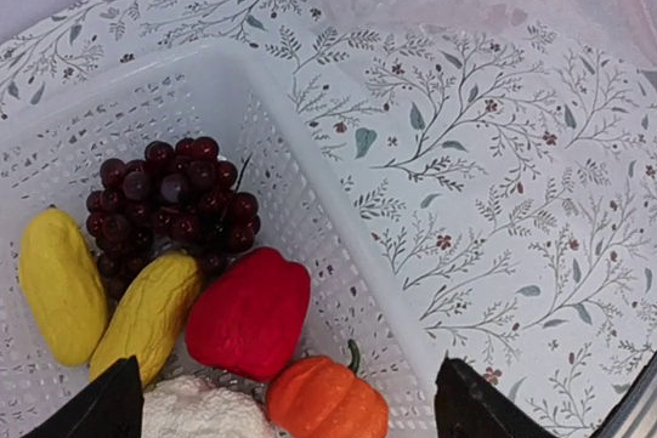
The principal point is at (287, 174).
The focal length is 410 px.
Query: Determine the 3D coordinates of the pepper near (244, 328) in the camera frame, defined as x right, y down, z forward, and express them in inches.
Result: (-1.0, 3.6, 9.1)
